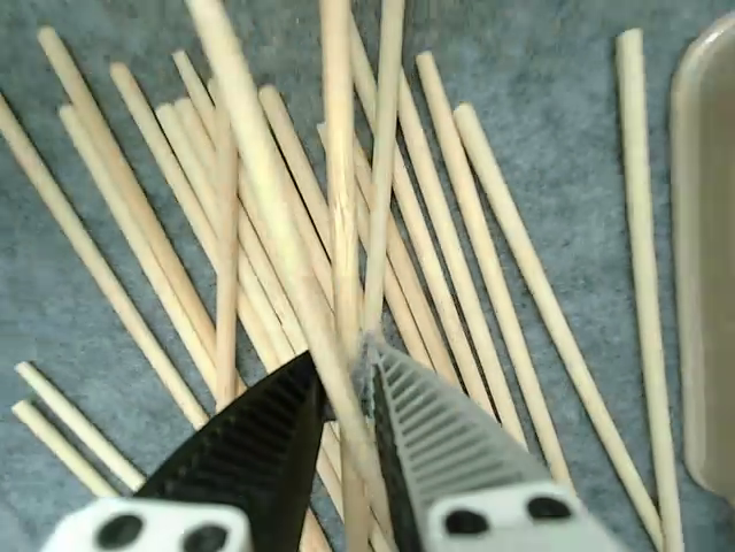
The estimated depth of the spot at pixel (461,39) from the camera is 13.2 centimeters.
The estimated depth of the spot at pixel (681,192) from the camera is 13.9 centimeters.
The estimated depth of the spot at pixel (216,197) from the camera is 14.8 centimeters.
